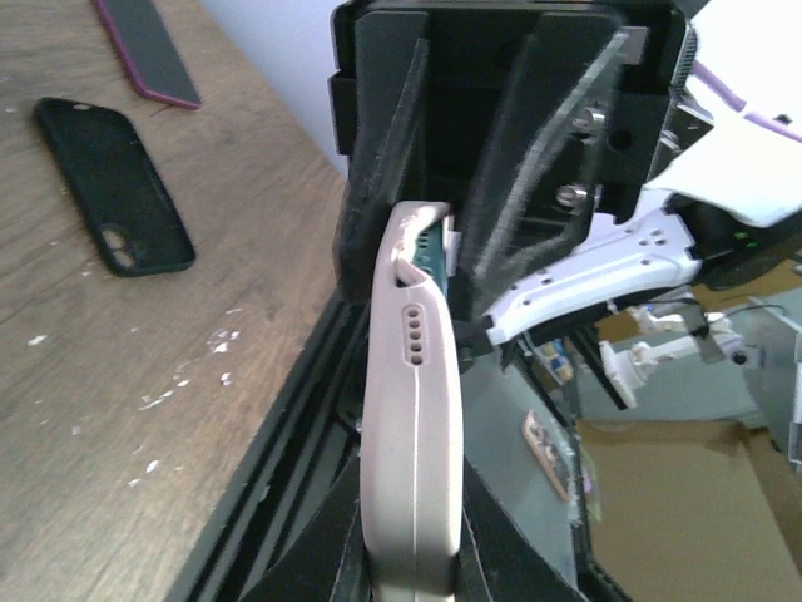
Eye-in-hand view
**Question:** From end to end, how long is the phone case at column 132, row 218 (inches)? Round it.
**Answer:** 6 in

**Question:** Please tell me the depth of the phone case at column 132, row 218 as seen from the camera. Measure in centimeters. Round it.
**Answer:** 38 cm

